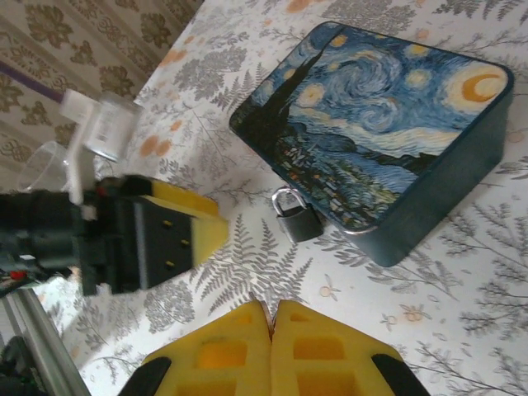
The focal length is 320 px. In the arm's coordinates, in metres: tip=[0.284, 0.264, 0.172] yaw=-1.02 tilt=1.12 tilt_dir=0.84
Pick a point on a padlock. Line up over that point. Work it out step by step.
Padlock: pixel (299, 222)
Where the gripper would land: (392, 369)
Error right in the picture: about -0.044 m
Error up in the picture: about 0.108 m
Picture right, in the arm's axes = (cos(yaw), sin(yaw)) = (cos(-1.02), sin(-1.02)) = (0.523, -0.852)
Picture up, in the arm's axes = (-sin(yaw), cos(yaw)) = (0.852, 0.523)
Move = error right * picture right + error up * picture up = -0.044 * (0.523, -0.852) + 0.108 * (0.852, 0.523) = (0.069, 0.094) m
Target = tip + move = (0.284, 0.264) + (0.069, 0.094) = (0.353, 0.358) m
Distance to move = sqrt(0.069^2 + 0.094^2) = 0.117 m
Already lined up (within 0.02 m)? 0.117 >= 0.02, so no
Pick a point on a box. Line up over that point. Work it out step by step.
Box: pixel (384, 127)
Where the gripper would land: (392, 369)
Error right in the picture: about 0.041 m (as if seen from straight overhead; perspective puts the point's pixel left of the landing spot)
Error up in the picture: about 0.125 m
Picture right, in the arm's axes = (cos(yaw), sin(yaw)) = (cos(-1.02), sin(-1.02)) = (0.523, -0.852)
Picture up, in the arm's axes = (-sin(yaw), cos(yaw)) = (0.852, 0.523)
Move = error right * picture right + error up * picture up = 0.041 * (0.523, -0.852) + 0.125 * (0.852, 0.523) = (0.128, 0.030) m
Target = tip + move = (0.284, 0.264) + (0.128, 0.030) = (0.412, 0.294) m
Distance to move = sqrt(0.128^2 + 0.030^2) = 0.131 m
Already lined up (within 0.02 m)? 0.131 >= 0.02, so no
